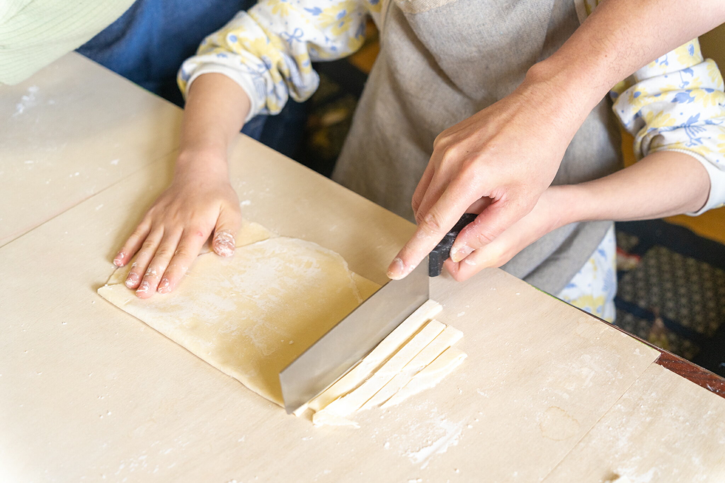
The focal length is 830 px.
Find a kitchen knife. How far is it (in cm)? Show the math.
Location: (352, 338)
Endpoints: (283, 397), (427, 273)
Size in the image = √((427 − 283)² + (397 − 273)²) = 190 px
True size ≈ 16.7 cm
Distance from the camera = focal length × true size / size in the image = 830 × 16.7 / 190 = 73.0 cm
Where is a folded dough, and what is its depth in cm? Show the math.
Location: (252, 305)
Endpoints: (107, 299), (378, 286)
Size in the image = √((378 − 107)² + (299 − 286)²) = 271 px
True size ≈ 26.0 cm
Distance from the camera = focal length × true size / size in the image = 830 × 26.0 / 271 = 79.6 cm
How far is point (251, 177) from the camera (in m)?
0.93
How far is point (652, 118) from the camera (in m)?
0.87
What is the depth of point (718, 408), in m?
0.70
